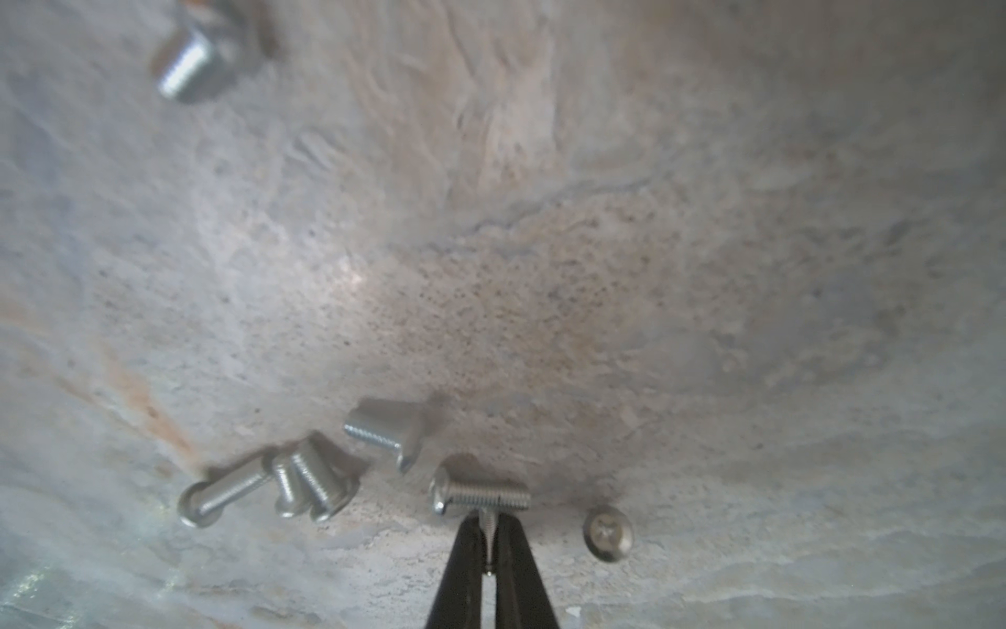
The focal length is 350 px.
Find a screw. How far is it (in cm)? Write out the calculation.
Pixel: (204, 501)
Endpoints: (181, 520), (265, 456)
Apparent size = sqrt((265 - 181)**2 + (520 - 456)**2) = 106 px
Real size ~ 2.4 cm
Distance = focal length * real size / apparent size = 350 * 2.4 / 106 = 7.9 cm
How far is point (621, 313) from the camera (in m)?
0.064
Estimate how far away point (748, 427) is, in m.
0.078
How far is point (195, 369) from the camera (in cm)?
7.1
